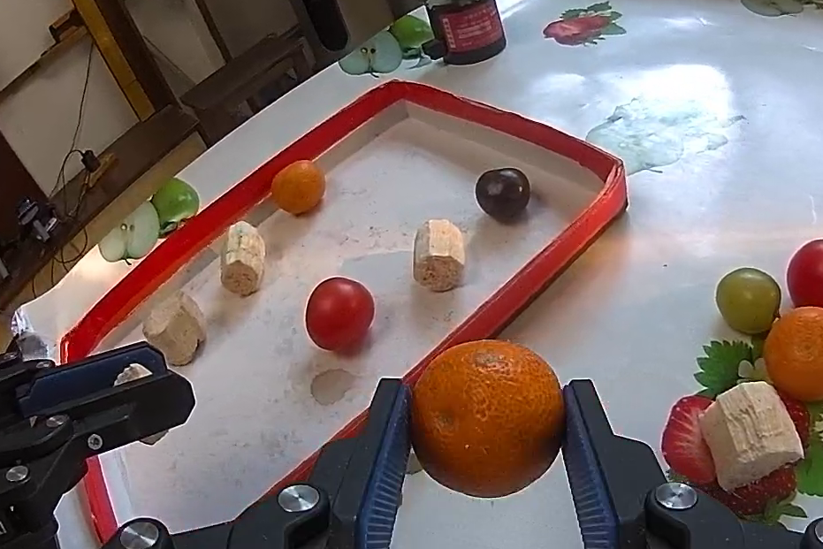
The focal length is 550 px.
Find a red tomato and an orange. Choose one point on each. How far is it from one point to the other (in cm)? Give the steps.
Red tomato: at (342, 306), depth: about 24.0 cm
Orange: at (490, 409), depth: about 10.6 cm
Gap across the image: about 6.5 cm
Depth gap = 24.0 - 10.6 = 13.4 cm
Straight-line distance = sqrt(gap across the image^2 + depth gap^2) = sqrt(6.5^2 + 13.4^2) = 14.9 cm
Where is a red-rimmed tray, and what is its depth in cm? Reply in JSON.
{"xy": [401, 118], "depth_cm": 38.6}
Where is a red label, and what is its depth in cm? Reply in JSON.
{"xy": [469, 30], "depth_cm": 41.4}
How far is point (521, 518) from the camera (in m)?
0.18
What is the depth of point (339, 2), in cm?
182.6
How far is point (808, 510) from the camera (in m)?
0.15
